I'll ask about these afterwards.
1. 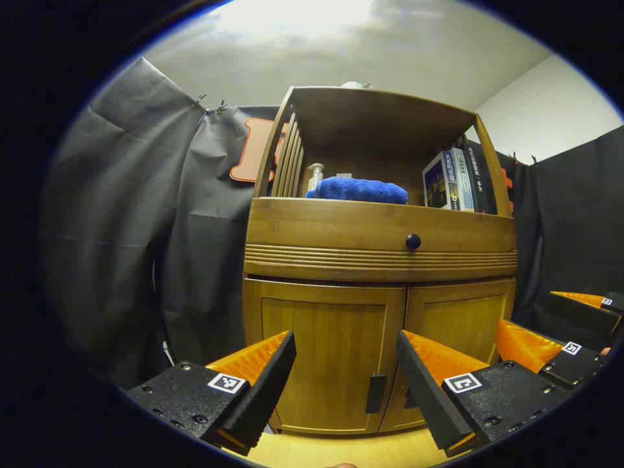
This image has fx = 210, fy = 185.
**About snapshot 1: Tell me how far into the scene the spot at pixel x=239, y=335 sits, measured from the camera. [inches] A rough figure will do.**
26 inches

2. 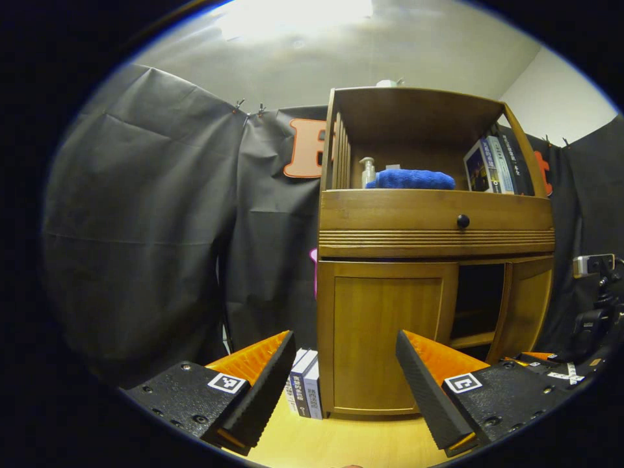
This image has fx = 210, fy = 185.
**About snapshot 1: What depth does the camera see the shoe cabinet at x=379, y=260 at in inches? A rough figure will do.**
12 inches

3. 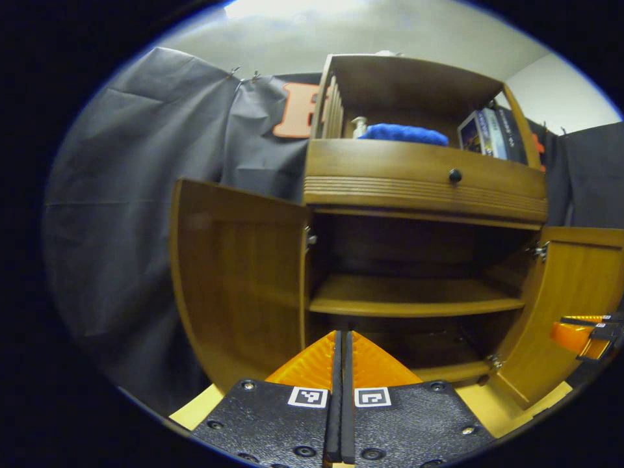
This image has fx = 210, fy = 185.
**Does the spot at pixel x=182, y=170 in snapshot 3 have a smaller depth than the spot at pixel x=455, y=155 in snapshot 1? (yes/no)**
no

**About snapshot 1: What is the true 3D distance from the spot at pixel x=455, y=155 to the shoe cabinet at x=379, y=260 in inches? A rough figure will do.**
17 inches

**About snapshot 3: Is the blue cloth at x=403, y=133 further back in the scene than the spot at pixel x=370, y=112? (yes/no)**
no

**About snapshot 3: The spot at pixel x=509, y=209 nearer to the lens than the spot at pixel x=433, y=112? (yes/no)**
yes

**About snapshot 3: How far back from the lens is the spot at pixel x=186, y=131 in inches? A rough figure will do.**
20 inches

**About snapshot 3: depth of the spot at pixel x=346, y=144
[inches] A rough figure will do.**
11 inches

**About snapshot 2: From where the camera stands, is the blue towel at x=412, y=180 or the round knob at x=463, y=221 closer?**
the round knob

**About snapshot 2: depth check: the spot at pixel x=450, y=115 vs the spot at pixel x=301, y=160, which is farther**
the spot at pixel x=301, y=160

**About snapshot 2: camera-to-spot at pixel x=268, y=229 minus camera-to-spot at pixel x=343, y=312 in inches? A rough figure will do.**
15 inches

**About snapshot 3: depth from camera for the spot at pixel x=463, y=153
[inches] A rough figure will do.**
9 inches

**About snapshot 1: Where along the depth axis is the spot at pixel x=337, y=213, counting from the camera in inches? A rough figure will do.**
13 inches

